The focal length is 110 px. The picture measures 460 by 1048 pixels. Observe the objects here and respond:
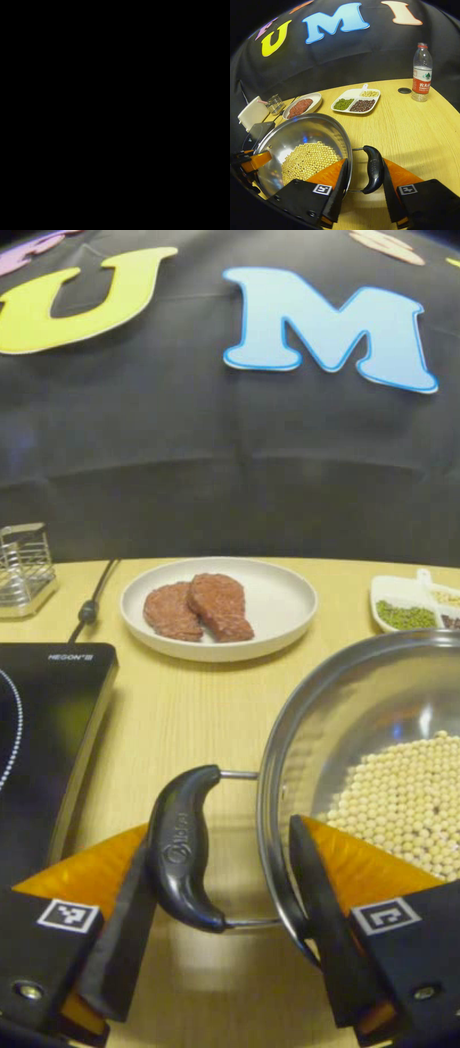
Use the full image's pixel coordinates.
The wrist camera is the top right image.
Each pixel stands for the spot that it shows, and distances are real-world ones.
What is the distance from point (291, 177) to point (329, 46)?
2.062 feet

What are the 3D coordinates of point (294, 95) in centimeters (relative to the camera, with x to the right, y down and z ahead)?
(-39.4, -16.5, 71.0)

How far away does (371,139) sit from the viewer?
0.226m

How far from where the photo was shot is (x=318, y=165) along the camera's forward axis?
192mm

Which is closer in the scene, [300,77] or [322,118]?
[322,118]

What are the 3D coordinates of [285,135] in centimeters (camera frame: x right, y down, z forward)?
(-17.4, 6.4, 25.3)

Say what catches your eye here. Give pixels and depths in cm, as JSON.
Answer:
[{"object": "wooden table", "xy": [425, 134], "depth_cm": 18.1}]

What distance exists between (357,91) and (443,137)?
366mm

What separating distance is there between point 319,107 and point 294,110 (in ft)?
0.435

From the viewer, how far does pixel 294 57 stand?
0.497 metres

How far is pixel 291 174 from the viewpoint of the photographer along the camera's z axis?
18.3 cm

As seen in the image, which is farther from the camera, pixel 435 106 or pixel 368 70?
pixel 368 70

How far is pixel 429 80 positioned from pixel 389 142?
0.808 feet

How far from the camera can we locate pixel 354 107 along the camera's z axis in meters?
0.334

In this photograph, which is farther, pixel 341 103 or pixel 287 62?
pixel 287 62

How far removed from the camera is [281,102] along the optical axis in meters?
0.577

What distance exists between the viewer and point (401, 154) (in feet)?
0.552

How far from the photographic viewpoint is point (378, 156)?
0.366 feet
